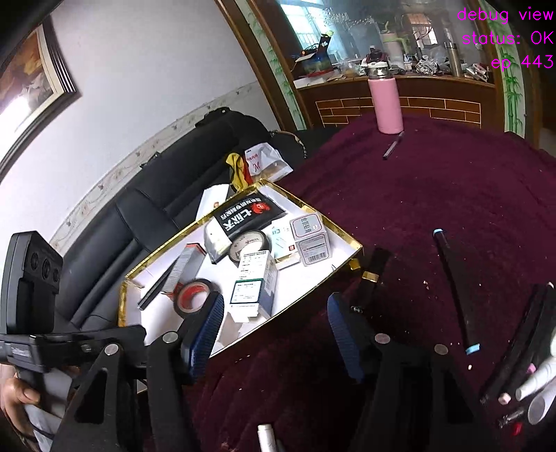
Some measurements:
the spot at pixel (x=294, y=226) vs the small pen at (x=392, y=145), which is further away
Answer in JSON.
{"result": "small pen at (x=392, y=145)"}
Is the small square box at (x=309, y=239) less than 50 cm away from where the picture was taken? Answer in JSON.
{"result": true}
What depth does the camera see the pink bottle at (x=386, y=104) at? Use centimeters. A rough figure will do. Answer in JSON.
{"result_cm": 37}
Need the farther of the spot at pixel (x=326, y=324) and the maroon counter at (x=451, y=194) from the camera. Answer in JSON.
{"result": "maroon counter at (x=451, y=194)"}
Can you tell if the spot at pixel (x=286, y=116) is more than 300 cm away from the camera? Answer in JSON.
{"result": false}
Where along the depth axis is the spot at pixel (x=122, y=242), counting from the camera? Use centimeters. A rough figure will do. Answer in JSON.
{"result_cm": 85}
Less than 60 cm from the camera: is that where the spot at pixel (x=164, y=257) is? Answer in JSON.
{"result": true}
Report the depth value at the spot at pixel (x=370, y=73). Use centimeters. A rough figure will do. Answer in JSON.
{"result_cm": 34}
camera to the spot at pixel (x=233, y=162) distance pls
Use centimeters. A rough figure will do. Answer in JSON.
{"result_cm": 112}
